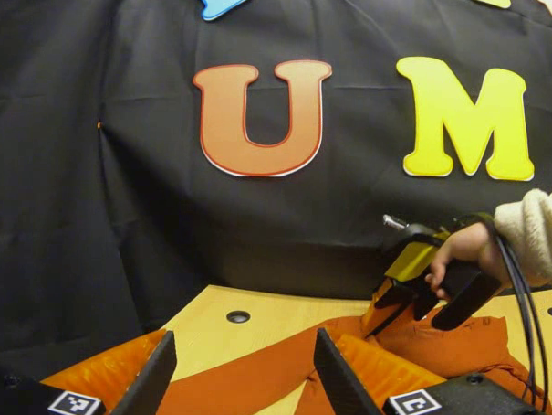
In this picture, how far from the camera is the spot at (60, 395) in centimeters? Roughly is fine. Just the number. 5
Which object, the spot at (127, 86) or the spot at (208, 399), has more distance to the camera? spot at (127, 86)
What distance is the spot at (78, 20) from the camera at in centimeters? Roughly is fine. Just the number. 49
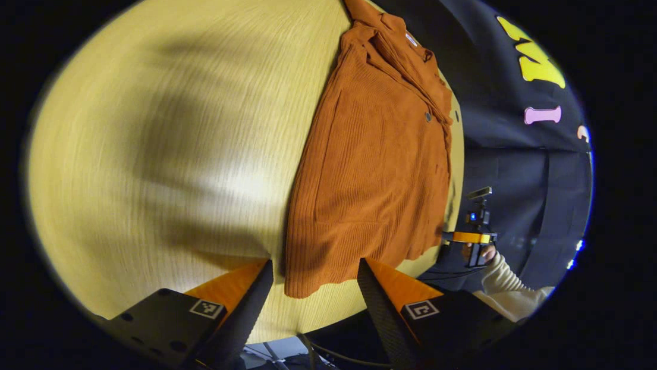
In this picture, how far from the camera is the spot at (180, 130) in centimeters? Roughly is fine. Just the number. 10
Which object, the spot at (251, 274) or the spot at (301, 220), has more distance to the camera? spot at (301, 220)
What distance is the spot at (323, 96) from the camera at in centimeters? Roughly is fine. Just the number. 17
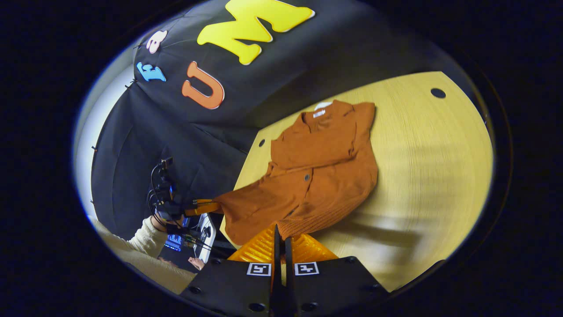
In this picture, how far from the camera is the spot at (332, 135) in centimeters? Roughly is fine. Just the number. 40
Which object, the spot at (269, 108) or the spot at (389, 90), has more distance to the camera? spot at (269, 108)
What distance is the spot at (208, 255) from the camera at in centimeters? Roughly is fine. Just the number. 70
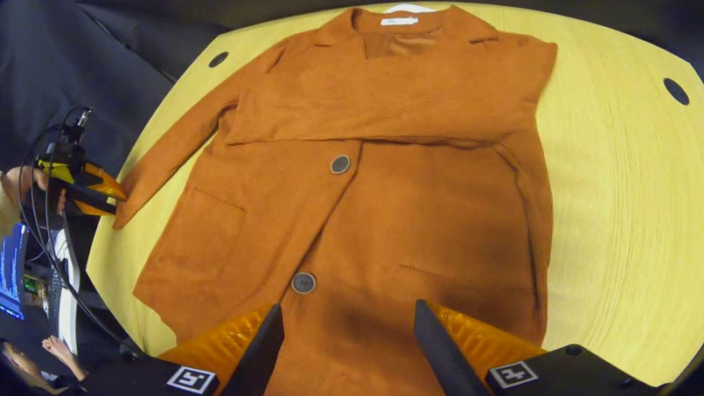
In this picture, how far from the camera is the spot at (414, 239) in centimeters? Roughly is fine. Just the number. 22
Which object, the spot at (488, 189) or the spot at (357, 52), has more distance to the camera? spot at (357, 52)
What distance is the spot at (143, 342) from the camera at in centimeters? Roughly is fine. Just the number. 29
